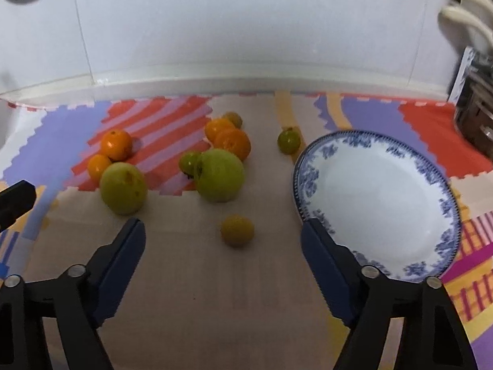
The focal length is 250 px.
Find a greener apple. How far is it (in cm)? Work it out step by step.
Location: (218, 168)
Edge pixels: (219, 149), (219, 202)
Span in pixels = 202 - 149 = 53 px
True span ≈ 4.9 cm
Depth = focal length · true span / span in pixels = 250 · 4.9 / 53 = 23.1 cm
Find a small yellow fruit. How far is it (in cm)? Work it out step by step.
Location: (238, 230)
Edge pixels: (220, 231), (254, 231)
Span in pixels = 254 - 220 = 34 px
True span ≈ 2.8 cm
Depth = focal length · true span / span in pixels = 250 · 2.8 / 34 = 20.6 cm
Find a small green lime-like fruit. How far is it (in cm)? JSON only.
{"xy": [122, 183], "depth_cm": 20.7}
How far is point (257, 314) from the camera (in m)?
0.155
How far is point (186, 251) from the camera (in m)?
0.200
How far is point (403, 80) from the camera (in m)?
0.361
